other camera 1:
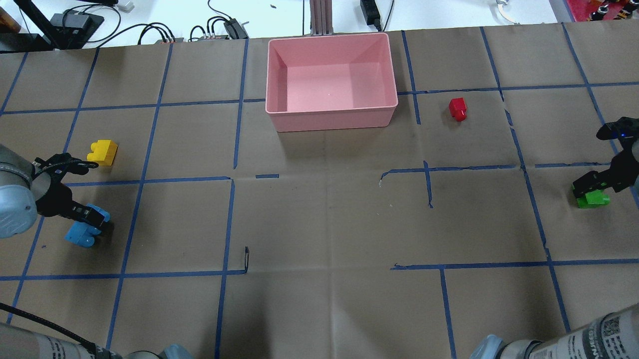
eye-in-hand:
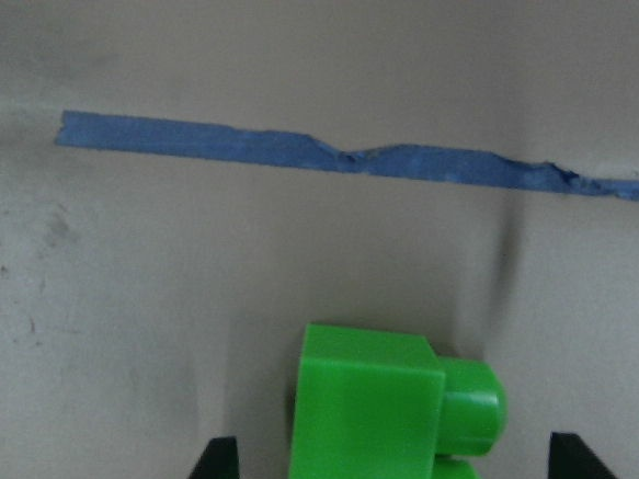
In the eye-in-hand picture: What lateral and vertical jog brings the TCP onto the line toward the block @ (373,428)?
0.7 centimeters to the left, 1.8 centimeters up

